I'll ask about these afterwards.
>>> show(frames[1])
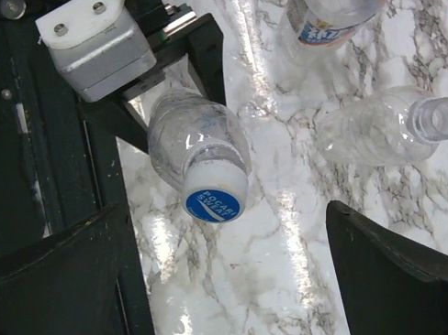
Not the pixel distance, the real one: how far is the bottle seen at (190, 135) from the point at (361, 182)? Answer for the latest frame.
About 0.30 metres apart.

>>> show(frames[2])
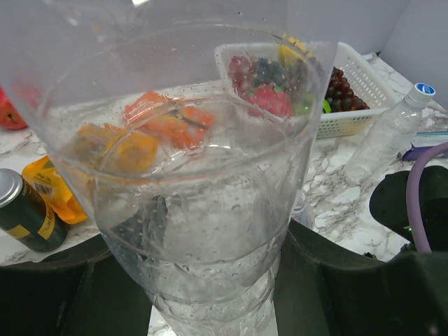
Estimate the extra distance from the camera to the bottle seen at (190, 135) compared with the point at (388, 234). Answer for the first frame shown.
Something like 0.09 metres.

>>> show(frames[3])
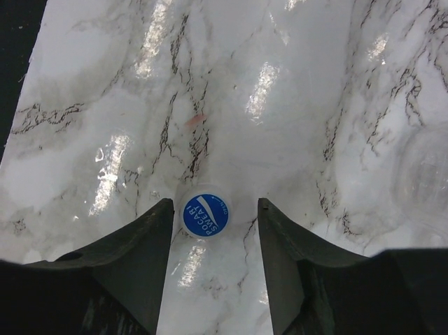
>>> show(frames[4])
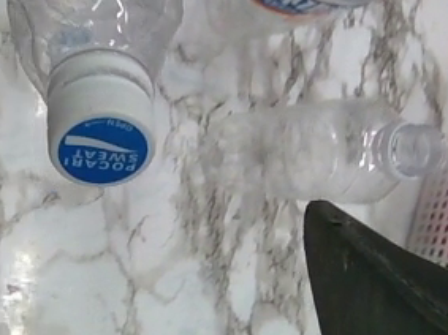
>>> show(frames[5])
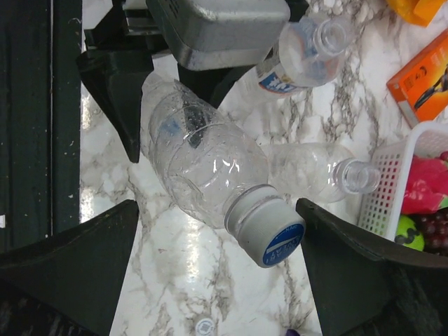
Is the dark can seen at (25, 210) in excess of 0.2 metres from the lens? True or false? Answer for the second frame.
True

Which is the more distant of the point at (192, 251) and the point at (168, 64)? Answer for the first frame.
The point at (192, 251) sits farther back.

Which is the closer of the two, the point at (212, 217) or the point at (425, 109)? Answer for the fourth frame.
Should be the point at (212, 217).

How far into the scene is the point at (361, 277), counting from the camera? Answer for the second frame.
Close to 0.04 metres.

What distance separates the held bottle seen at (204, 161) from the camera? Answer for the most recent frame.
Roughly 0.14 metres.

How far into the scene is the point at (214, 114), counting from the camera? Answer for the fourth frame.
That's 0.50 metres.

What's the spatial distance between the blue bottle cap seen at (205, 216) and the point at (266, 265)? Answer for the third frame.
0.05 metres

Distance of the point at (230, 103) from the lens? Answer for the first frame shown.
It's roughly 0.43 metres from the lens.

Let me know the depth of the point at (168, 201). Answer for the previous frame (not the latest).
Estimated at 0.48 metres.

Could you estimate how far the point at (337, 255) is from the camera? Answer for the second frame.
Somewhere near 0.08 metres.

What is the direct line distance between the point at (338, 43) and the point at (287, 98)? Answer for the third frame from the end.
It comes to 0.04 metres.

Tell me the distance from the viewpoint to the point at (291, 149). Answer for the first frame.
0.43 metres from the camera.

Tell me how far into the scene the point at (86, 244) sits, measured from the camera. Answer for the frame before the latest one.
0.46 metres from the camera.

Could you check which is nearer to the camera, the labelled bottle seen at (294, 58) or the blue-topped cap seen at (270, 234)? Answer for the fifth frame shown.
I'd say the blue-topped cap.

